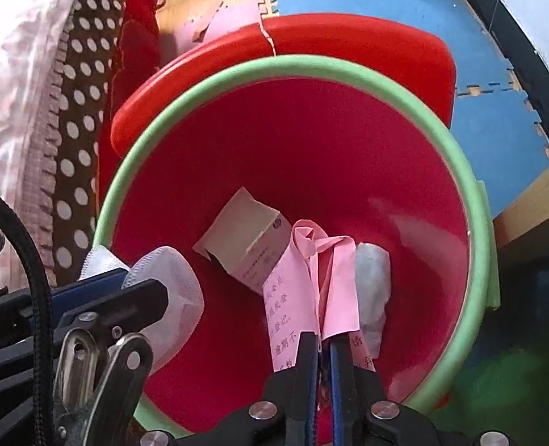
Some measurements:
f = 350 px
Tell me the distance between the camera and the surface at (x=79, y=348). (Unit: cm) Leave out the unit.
8.5
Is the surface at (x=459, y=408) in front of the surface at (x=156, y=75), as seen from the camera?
nope
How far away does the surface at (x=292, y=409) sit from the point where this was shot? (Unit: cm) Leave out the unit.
7.8
